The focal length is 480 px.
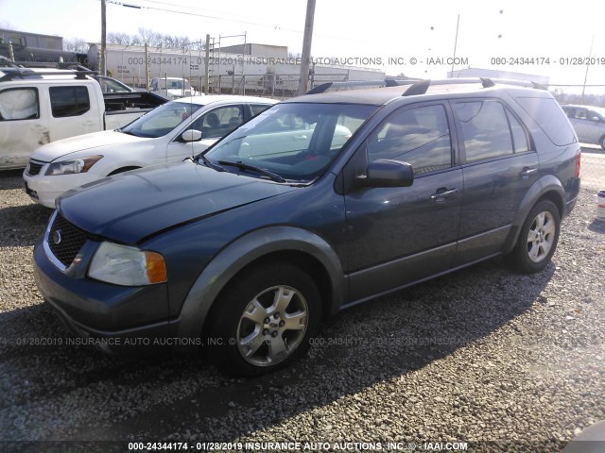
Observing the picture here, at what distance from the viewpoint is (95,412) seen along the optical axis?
2.58 metres

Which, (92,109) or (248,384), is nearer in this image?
(248,384)

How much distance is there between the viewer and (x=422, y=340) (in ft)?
11.4

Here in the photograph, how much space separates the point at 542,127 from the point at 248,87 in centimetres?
2769

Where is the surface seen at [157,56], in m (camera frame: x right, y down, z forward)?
(-11.40, -13.40, 37.47)

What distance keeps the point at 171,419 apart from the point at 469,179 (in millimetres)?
2742

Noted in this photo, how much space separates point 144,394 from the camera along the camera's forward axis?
108 inches

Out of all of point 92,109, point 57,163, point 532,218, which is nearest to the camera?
point 532,218

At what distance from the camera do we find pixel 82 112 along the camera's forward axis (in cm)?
859

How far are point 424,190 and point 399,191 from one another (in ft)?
0.83

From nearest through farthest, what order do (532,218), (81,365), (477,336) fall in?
(81,365)
(477,336)
(532,218)

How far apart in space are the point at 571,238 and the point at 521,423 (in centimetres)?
425

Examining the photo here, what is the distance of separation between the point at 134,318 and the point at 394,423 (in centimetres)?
150

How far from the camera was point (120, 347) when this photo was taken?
2504mm

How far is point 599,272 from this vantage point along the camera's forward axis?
16.1 ft

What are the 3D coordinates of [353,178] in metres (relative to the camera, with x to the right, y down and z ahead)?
(0.33, -0.31, 3.13)

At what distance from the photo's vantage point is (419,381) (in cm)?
298

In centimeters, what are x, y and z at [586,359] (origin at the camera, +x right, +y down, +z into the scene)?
(196, 92, 329)

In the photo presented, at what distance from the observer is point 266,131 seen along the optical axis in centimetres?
386

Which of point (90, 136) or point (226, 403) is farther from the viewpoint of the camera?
point (90, 136)

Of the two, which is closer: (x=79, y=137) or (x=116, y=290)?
(x=116, y=290)

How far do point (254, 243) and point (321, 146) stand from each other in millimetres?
1080

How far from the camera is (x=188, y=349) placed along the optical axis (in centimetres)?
266
